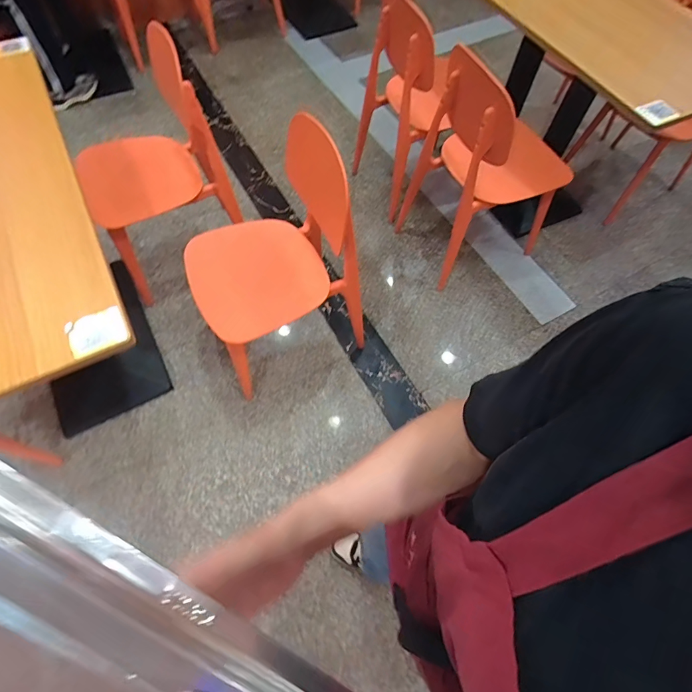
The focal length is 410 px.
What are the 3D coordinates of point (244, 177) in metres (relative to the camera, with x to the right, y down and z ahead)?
(-0.519, -0.862, 2.079)

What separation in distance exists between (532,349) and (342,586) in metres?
1.137

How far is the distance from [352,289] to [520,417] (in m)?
0.998

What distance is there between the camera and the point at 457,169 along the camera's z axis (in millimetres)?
1506

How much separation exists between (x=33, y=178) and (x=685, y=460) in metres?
1.268

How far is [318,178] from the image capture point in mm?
1063

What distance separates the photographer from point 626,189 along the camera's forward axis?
2.309m

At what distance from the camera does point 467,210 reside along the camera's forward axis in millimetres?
1487

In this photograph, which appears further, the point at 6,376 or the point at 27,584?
the point at 6,376

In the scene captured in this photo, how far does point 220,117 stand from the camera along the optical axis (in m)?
2.226

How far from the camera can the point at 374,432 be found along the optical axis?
4.865 ft

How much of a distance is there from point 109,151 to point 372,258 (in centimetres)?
106.1

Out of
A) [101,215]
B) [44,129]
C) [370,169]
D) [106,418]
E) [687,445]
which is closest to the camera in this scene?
[687,445]

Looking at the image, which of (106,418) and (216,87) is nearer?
(106,418)

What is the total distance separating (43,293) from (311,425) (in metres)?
0.905

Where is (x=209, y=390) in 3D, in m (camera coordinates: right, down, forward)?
(-0.510, 0.165, 1.517)

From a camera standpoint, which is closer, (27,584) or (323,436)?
(27,584)

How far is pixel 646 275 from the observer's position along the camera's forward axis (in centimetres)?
196.5

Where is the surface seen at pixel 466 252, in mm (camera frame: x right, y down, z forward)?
(551, -430, 1855)

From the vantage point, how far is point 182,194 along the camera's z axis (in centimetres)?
142.8

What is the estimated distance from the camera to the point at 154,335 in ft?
5.357

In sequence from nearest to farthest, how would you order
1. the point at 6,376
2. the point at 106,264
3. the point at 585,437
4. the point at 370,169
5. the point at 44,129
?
the point at 585,437
the point at 6,376
the point at 106,264
the point at 44,129
the point at 370,169

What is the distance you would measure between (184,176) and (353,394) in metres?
0.990
